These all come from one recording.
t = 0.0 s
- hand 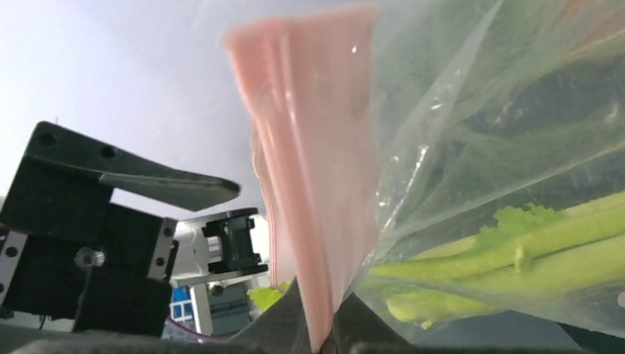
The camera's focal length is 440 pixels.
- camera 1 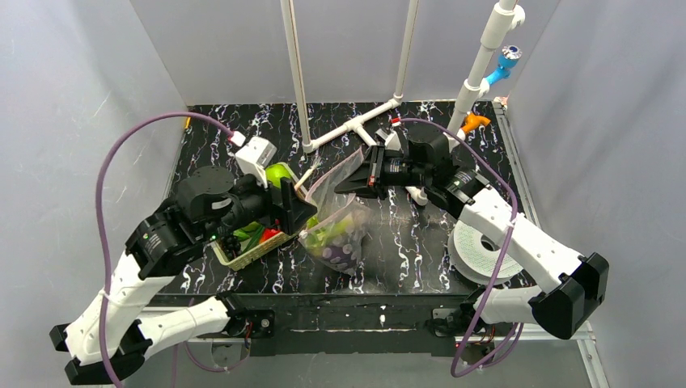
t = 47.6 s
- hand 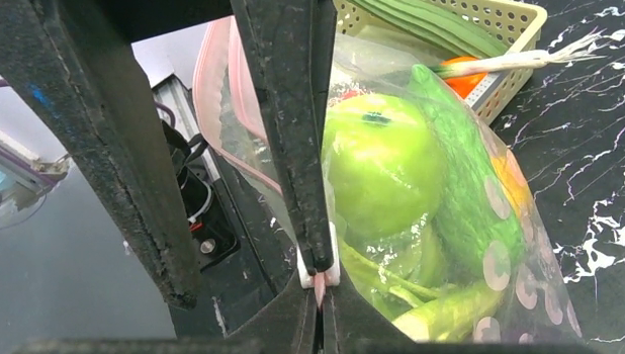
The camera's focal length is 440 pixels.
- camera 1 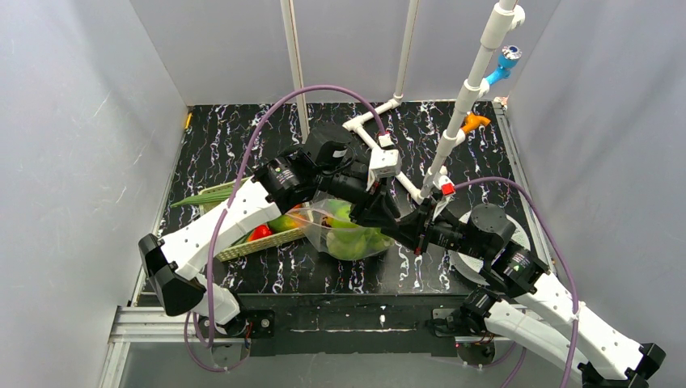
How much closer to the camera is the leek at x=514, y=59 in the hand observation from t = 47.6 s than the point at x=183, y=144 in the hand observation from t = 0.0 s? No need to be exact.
16 in
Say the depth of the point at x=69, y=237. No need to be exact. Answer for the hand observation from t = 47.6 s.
approx. 26 in
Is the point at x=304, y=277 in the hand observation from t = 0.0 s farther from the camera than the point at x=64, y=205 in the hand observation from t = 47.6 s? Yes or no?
no
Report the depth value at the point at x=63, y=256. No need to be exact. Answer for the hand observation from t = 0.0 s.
approx. 10 in
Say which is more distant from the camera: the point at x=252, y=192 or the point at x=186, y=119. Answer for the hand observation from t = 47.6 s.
the point at x=186, y=119
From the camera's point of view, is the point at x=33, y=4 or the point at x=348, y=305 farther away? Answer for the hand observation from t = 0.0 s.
the point at x=33, y=4
